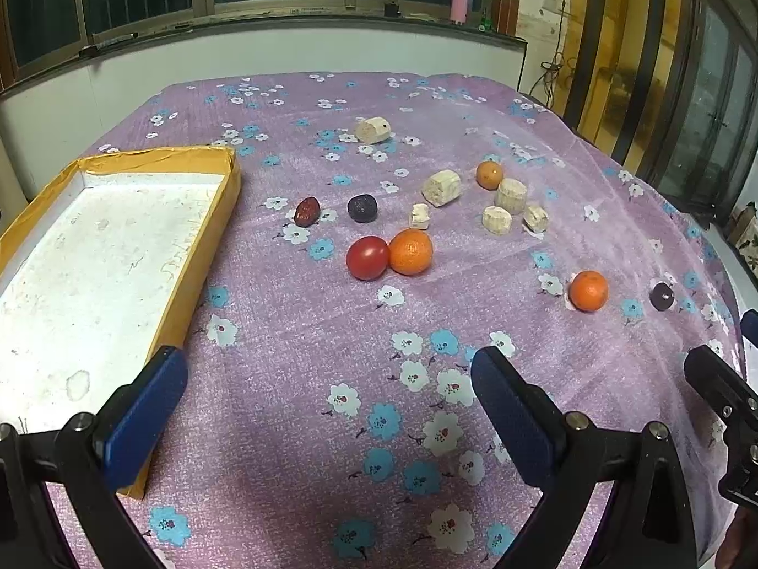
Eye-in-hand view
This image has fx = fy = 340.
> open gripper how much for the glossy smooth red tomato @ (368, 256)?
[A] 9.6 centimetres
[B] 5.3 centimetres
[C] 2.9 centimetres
C
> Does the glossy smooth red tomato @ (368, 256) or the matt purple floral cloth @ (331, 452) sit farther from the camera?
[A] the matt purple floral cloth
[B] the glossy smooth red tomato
B
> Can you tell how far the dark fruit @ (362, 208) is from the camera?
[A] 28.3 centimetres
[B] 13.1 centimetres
A
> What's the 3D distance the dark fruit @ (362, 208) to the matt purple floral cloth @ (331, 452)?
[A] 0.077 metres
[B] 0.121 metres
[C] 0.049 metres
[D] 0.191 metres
D
